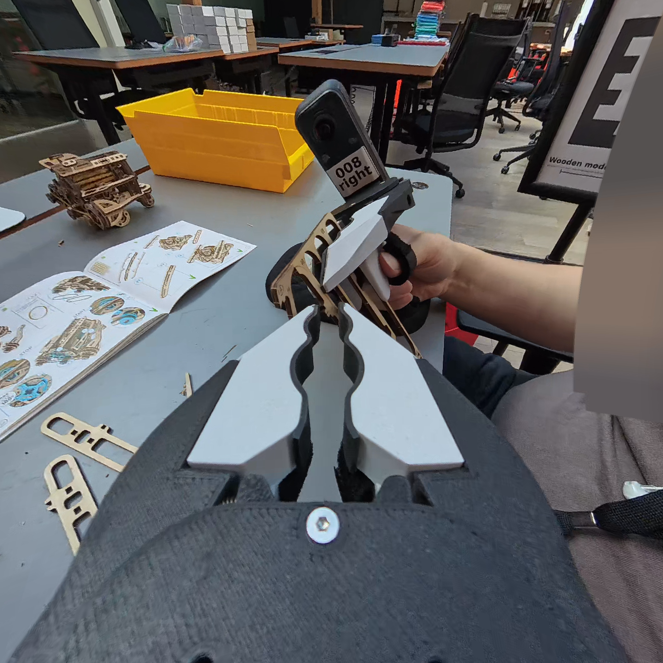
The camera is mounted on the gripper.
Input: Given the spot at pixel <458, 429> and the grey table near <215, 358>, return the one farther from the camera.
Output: grey table near <215, 358>
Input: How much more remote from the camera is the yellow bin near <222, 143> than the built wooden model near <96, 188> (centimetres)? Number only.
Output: 9.2
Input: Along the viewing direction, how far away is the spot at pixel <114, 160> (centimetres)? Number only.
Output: 37.2
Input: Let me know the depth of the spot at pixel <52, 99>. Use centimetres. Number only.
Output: 349.0
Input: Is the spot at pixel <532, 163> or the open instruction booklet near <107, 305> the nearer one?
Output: open instruction booklet near <107, 305>
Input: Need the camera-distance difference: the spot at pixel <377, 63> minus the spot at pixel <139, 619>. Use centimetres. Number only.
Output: 122.2
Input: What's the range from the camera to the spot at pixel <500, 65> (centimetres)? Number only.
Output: 173.5
